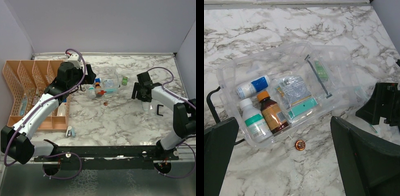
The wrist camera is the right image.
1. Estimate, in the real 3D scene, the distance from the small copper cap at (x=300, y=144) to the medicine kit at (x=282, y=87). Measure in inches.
~5.9 inches
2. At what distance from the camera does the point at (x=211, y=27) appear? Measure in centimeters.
About 41.5 centimeters.
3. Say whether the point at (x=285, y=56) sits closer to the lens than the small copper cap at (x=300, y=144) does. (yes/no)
no
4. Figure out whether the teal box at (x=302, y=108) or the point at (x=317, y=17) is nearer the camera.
The teal box at (x=302, y=108) is the nearer one.
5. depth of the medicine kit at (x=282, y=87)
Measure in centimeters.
Roughly 38.7 centimeters.
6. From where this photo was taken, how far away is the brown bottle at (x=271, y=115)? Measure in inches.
Close to 14.0 inches.
